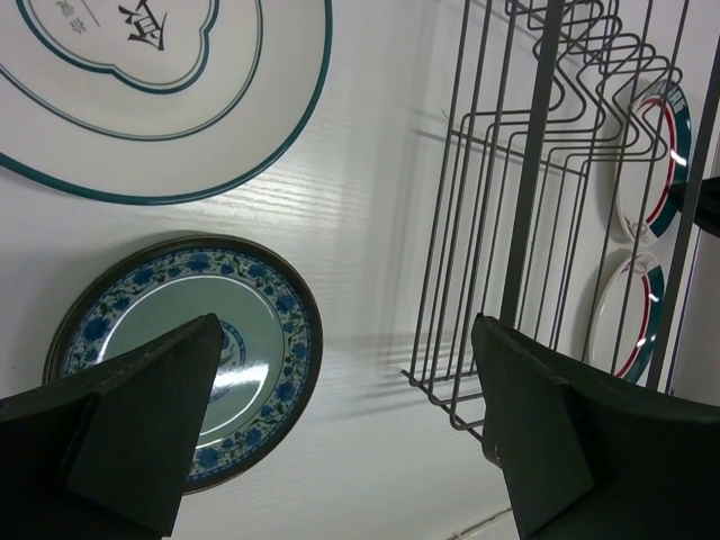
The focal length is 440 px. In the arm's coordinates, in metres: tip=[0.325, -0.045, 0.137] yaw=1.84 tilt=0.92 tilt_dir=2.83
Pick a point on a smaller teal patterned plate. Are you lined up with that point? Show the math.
Smaller teal patterned plate: at (259, 329)
Going straight down, the gripper lands at: (220, 278)
Error right in the picture ~ 0.025 m
Error up in the picture ~ -0.035 m
Picture right, in the arm's axes = (cos(yaw), sin(yaw)) = (cos(1.84), sin(1.84)) = (-0.266, 0.964)
Picture up, in the arm's axes = (-sin(yaw), cos(yaw)) = (-0.964, -0.266)
Move = error right * picture right + error up * picture up = 0.025 * (-0.266, 0.964) + (-0.035) * (-0.964, -0.266) = (0.027, 0.033) m
Target = tip + move = (0.325, -0.045) + (0.027, 0.033) = (0.352, -0.012) m
Length of the move = sqrt(0.027**2 + 0.033**2) = 0.043 m
Lined up (within 0.02 m)? 0.043 >= 0.02, so no
